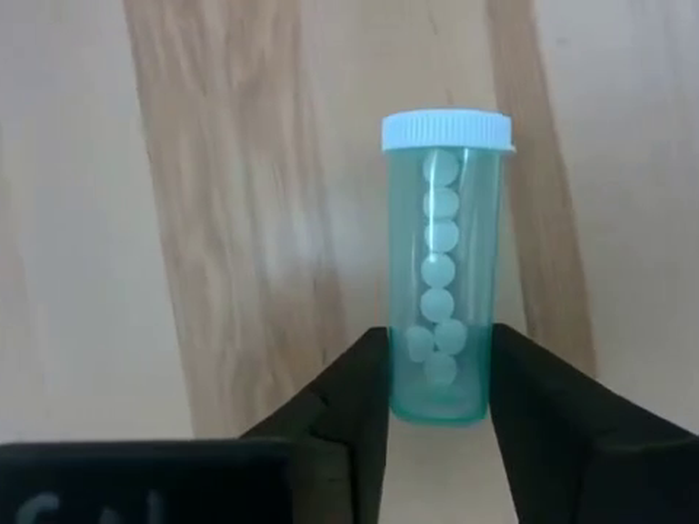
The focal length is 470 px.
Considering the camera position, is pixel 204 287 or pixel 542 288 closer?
pixel 542 288

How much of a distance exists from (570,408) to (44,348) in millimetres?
141

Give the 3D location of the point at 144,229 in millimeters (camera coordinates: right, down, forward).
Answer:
(-54, -9, 131)

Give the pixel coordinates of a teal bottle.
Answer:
[444,270]

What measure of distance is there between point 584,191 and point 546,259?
1.8 cm

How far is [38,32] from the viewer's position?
0.134 meters

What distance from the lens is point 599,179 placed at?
102mm

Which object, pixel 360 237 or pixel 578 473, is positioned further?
pixel 360 237

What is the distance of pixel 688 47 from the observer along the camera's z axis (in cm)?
9.6

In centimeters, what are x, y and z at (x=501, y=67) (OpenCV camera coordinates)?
(3.5, -4.5, 10.6)

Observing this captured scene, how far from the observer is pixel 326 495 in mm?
49

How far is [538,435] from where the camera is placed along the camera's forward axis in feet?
0.231

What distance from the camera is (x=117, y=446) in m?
0.038

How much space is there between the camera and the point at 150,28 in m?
0.126

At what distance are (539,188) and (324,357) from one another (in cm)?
6.7

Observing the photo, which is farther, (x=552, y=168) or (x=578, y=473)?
(x=552, y=168)

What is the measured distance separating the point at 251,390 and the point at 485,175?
82 millimetres

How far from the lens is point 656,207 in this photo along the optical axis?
9.9 cm
